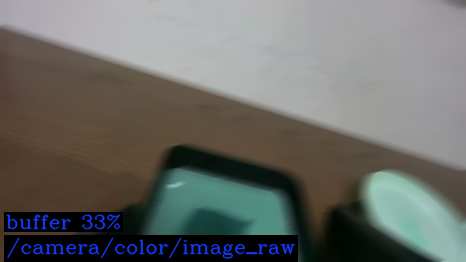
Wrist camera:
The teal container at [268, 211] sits 234 millimeters from the gripper's fingertips.
